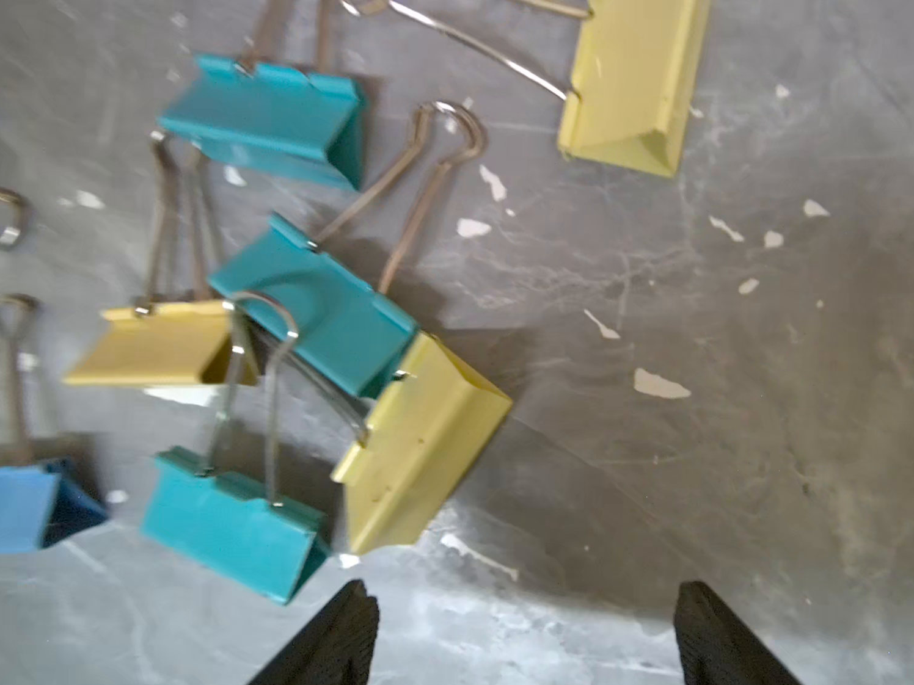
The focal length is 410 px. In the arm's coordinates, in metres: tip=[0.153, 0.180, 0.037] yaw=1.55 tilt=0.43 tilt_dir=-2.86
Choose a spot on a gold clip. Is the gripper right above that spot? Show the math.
Gold clip: pixel (421, 444)
Spot straight below the gripper: (534, 534)
Gap right in the image ≈ -0.026 m
Gap up in the image ≈ 0.032 m
Image right, in the arm's axes = (cos(yaw), sin(yaw)) = (cos(1.55), sin(1.55)) = (0.021, 1.000)
Image up, in the arm's axes = (-sin(yaw), cos(yaw)) = (-1.000, 0.021)
Move = gap right × image right + gap up × image up = -0.026 × (0.021, 1.000) + 0.032 × (-1.000, 0.021) = (-0.033, -0.025) m
Target = tip + move = (0.153, 0.180) + (-0.033, -0.025) = (0.120, 0.155) m
Length of the move = √((-0.033)² + (-0.025)²) = 0.041 m
Lined up (within 0.02 m)? 0.041 ≥ 0.02, so no
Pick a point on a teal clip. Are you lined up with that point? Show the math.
Teal clip: pixel (229, 520)
Spot straight below the gripper: (534, 534)
Gap right in the image ≈ -0.089 m
Gap up in the image ≈ 0.006 m
Image right, in the arm's axes = (cos(yaw), sin(yaw)) = (cos(1.55), sin(1.55)) = (0.021, 1.000)
Image up, in the arm's axes = (-sin(yaw), cos(yaw)) = (-1.000, 0.021)
Move = gap right × image right + gap up × image up = -0.089 × (0.021, 1.000) + 0.006 × (-1.000, 0.021) = (-0.008, -0.089) m
Target = tip + move = (0.153, 0.180) + (-0.008, -0.089) = (0.145, 0.091) m
Length of the move = √((-0.008)² + (-0.089)²) = 0.089 m
Lined up (within 0.02 m)? 0.089 ≥ 0.02, so no
